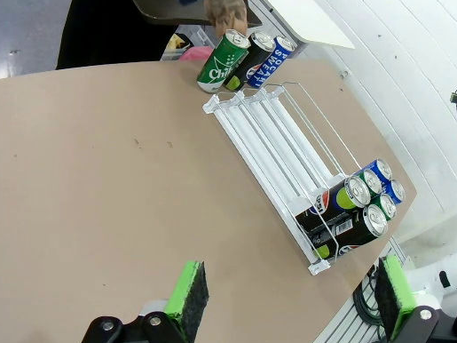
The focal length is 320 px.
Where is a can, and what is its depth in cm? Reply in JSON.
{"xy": [232, 46], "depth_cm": 54.4}
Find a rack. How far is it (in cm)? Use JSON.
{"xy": [294, 164], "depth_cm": 66.4}
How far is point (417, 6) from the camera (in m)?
1.569
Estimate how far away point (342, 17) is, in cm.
191.3
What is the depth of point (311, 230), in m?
0.550
